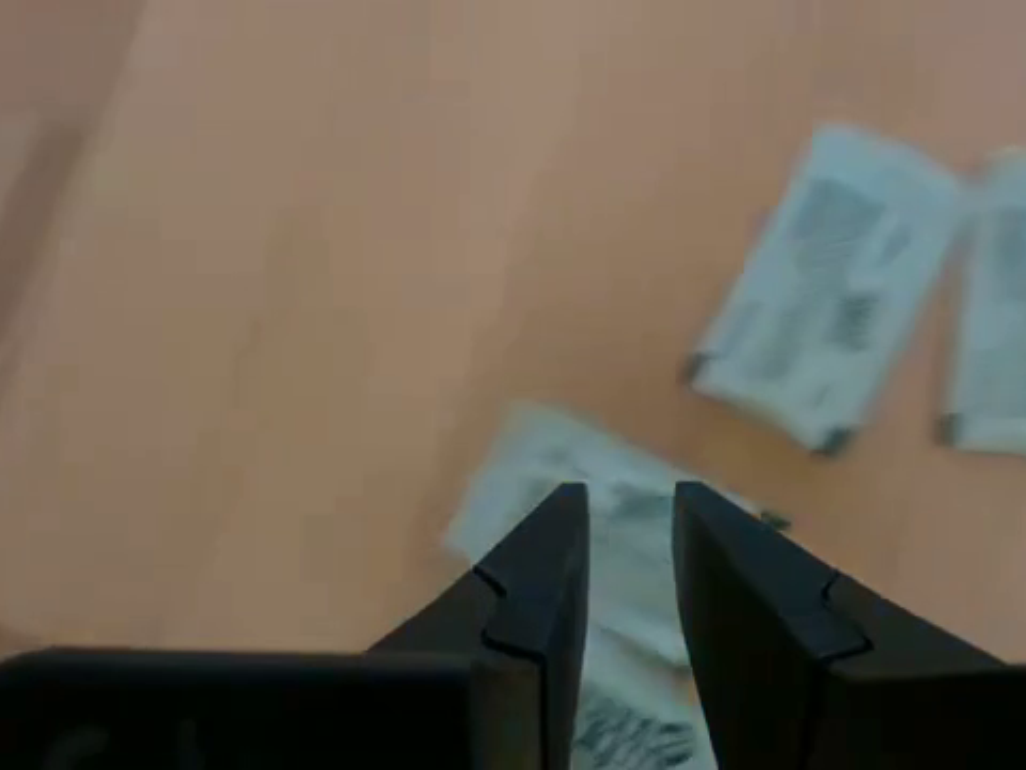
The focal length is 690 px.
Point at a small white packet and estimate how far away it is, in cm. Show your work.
Pixel: (806, 334)
Edges: (763, 418), (903, 145)
Apparent span = √((903 - 763)² + (418 - 145)²) = 307 px
Real span ≈ 6.4 cm
Distance from the camera = focal length × real span / apparent span = 690 × 6.4 / 307 = 14.4 cm
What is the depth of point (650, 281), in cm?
14.3
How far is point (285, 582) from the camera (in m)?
0.142
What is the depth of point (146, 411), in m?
0.144
